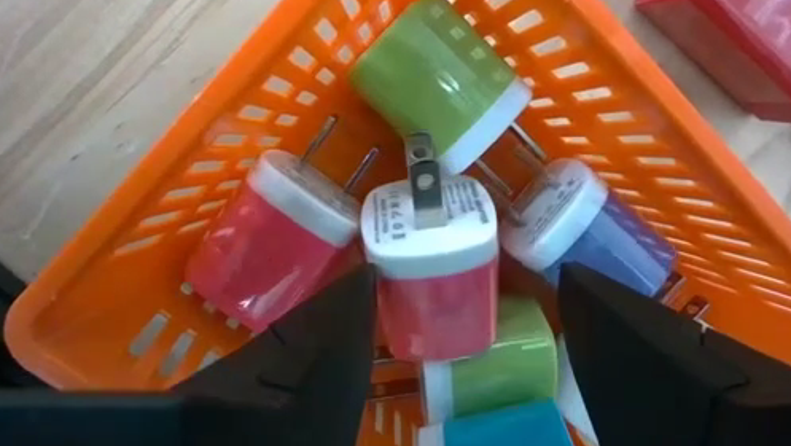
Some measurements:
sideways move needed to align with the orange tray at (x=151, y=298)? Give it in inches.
From here, 2.6 in left.
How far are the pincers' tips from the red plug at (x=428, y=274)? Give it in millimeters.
21 mm in a straight line.
